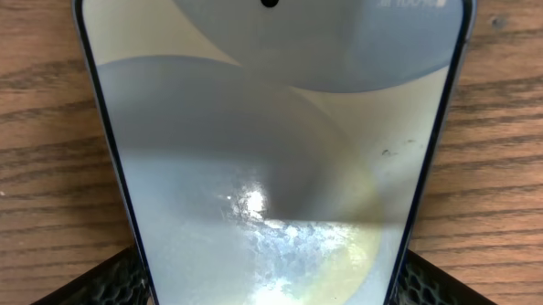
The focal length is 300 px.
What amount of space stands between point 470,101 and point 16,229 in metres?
0.13

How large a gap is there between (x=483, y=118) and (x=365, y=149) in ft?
0.11

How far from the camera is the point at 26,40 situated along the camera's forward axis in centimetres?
6.6

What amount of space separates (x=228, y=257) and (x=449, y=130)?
6.6cm

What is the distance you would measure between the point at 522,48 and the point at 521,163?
3.1cm

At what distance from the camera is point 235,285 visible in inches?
3.36

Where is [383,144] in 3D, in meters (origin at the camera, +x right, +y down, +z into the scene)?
(0.024, -0.002, 0.064)

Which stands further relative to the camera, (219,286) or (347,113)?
(219,286)

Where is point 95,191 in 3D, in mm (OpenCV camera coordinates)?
(-50, 11, 85)

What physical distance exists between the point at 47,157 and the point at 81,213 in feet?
0.06

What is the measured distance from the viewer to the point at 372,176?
2.67 inches

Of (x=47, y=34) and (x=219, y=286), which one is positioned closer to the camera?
(x=47, y=34)

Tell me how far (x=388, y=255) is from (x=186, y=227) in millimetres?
54

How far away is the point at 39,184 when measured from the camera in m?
0.08

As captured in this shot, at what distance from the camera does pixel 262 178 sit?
0.07 metres

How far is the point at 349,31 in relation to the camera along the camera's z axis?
0.05 metres

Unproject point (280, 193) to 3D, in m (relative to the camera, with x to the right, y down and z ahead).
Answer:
(0.002, 0.010, 0.071)

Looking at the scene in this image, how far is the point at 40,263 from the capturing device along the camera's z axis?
3.91 inches

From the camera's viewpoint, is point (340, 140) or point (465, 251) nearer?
point (340, 140)

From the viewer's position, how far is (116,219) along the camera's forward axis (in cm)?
9.0

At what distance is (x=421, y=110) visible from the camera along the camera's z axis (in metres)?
0.06
